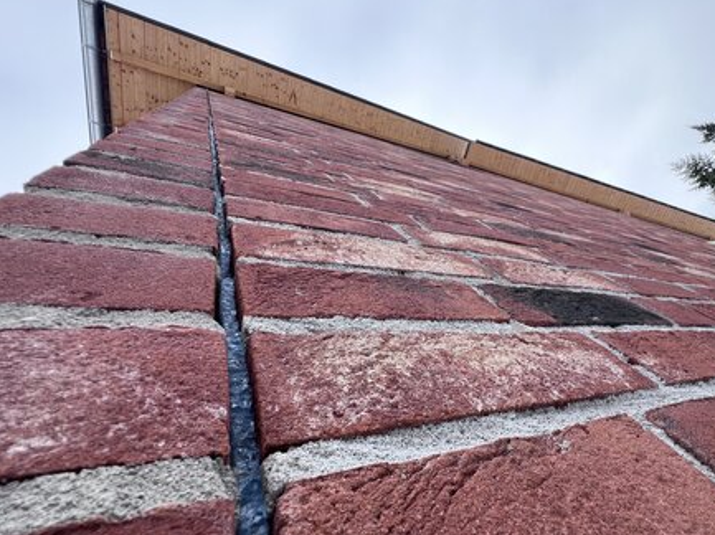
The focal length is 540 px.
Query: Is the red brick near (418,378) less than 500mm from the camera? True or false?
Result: true
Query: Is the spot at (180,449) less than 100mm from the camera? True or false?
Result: false
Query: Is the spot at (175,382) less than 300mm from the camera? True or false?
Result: true
